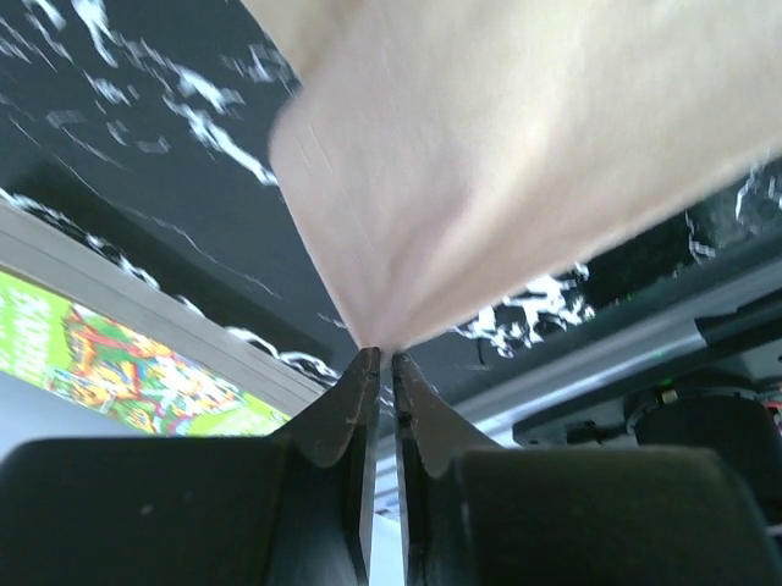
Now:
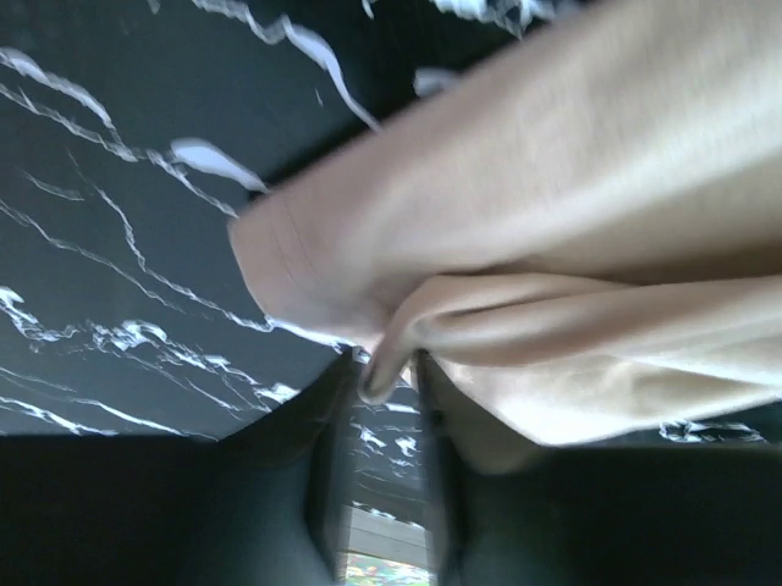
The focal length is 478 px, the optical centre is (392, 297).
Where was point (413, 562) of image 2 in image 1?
[174, 347]
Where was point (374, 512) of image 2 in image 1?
[126, 267]
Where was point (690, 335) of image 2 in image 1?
out of view
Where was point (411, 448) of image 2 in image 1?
[103, 31]
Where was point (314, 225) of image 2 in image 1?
out of view
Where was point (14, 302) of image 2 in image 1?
out of view
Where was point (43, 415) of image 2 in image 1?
out of view
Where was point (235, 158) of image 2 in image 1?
out of view
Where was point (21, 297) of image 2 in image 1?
out of view
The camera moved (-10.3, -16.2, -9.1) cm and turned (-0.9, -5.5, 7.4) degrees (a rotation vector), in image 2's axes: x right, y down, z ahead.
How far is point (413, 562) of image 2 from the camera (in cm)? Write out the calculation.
Match in image 1: (174, 347)
Lens distortion: small
With the camera's turn undone = (174, 347) rotated by (0.9, 5.5, -7.4) degrees = (235, 361)
Shift in y = 361 - 562 = -201 px
Pixels from centre = 361 - 297 = 64 px
Depth = (focal length * move down - pixels from centre * move ahead) / shift = (478 * (-16.2) - 64 * (-9.1)) / (-201) = (-7743.6 - (-582.4)) / (-201) = -7161.2 / (-201) = 35.6 cm
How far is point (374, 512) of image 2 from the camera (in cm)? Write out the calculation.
Match in image 1: (126, 267)
Lens distortion: small
With the camera's turn undone = (126, 267) rotated by (0.9, 5.5, -7.4) degrees = (181, 291)
Shift in y = 291 - 512 = -221 px
Pixels from centre = 291 - 297 = -6 px
Depth = (focal length * move down - pixels from centre * move ahead) / shift = (478 * (-16.2) - (-6) * (-9.1)) / (-221) = (-7743.6 - 54.6) / (-221) = -7798.2 / (-221) = 35.3 cm
